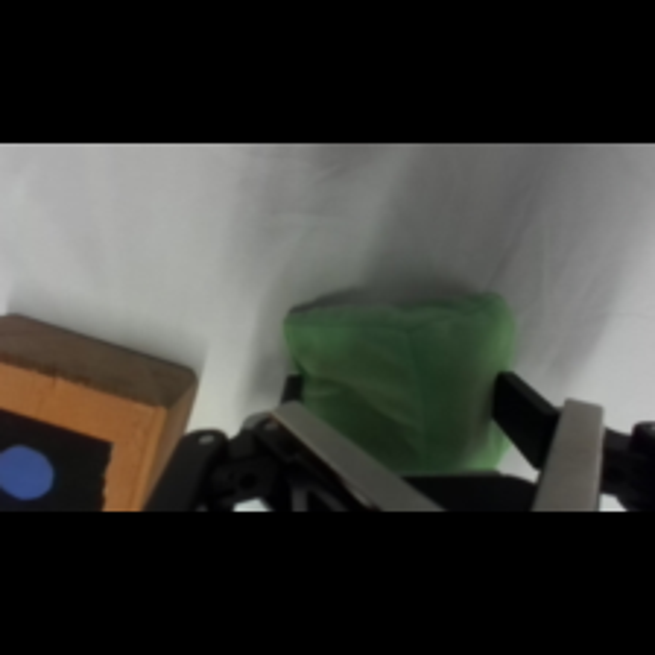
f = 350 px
Give me the depth of point (288, 372). Report lengths in centimetres. Number only.
16.5
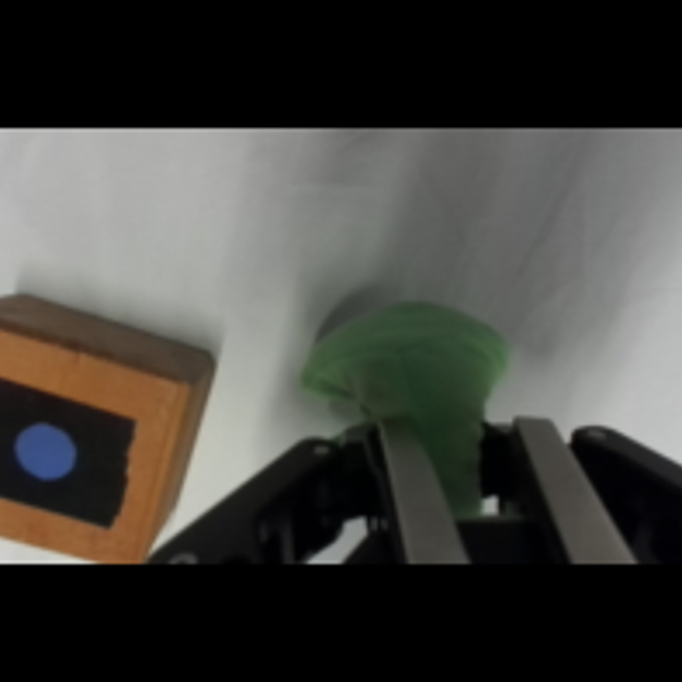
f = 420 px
Give me the depth of point (635, 157). Report lengths in centimetres. Number only.
17.2
